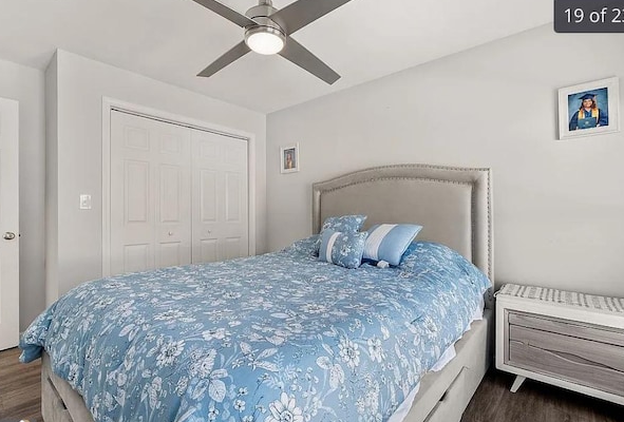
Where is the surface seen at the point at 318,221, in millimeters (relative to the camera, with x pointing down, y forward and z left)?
(104, 3167, -63)

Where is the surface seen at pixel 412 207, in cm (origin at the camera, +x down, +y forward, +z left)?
(-3, 250, -81)

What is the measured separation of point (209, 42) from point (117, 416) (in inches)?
54.6

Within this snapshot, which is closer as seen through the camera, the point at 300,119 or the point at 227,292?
the point at 227,292

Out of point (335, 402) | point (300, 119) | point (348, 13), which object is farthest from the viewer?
point (300, 119)

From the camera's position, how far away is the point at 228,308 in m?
1.20

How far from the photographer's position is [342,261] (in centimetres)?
211

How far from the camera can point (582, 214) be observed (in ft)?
6.32

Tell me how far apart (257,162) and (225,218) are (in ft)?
2.62

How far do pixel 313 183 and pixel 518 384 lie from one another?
234cm

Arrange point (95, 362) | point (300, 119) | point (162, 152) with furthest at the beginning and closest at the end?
point (300, 119) → point (162, 152) → point (95, 362)

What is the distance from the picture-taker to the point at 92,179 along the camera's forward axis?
2.49 m

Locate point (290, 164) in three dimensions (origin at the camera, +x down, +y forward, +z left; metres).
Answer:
(-0.54, 3.58, 0.25)

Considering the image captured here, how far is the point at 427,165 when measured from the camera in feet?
8.23

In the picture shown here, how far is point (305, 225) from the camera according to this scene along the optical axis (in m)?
3.45

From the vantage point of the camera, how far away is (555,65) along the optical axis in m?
1.74

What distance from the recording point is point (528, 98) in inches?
82.6

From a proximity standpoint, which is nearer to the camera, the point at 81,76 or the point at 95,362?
the point at 95,362

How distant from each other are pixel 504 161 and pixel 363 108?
1304 millimetres

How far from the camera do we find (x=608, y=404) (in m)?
1.77

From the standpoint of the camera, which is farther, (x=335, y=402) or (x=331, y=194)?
(x=331, y=194)

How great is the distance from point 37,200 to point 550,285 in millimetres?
4036

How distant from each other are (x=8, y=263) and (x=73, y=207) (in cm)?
68
